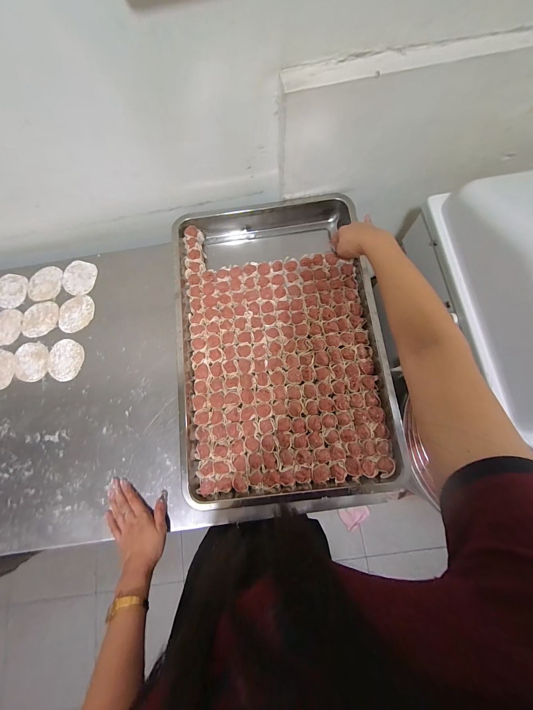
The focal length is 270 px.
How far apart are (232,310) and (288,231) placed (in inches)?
9.92

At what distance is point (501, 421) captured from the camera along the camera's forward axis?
8.49 inches

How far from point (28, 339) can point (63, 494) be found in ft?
1.104

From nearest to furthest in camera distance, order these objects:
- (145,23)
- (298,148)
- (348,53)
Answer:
(145,23) < (348,53) < (298,148)

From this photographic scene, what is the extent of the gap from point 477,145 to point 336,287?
0.389 meters

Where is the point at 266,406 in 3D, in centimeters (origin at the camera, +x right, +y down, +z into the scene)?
(0.0, 9.7, 50.4)

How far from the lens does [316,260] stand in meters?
0.563

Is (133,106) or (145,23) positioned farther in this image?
(133,106)

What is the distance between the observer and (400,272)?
0.359 m

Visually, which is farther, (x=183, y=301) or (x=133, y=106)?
(x=183, y=301)

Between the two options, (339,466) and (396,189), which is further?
(396,189)

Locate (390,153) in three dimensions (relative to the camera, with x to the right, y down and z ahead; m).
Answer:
(0.245, -0.399, 0.530)

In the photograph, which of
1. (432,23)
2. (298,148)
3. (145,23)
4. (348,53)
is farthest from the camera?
(432,23)

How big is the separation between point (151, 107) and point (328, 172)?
316mm

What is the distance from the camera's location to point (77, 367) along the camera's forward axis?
572 mm

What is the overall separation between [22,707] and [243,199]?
2.364 meters

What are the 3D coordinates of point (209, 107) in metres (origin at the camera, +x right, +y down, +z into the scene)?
(-0.089, -0.390, 0.423)

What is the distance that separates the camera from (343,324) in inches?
20.69

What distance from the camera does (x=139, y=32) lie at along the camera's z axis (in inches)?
12.98

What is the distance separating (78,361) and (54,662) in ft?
6.214

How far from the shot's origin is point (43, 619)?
4.554 ft

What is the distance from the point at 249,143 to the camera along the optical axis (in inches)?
19.35

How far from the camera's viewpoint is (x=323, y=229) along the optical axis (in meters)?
0.617
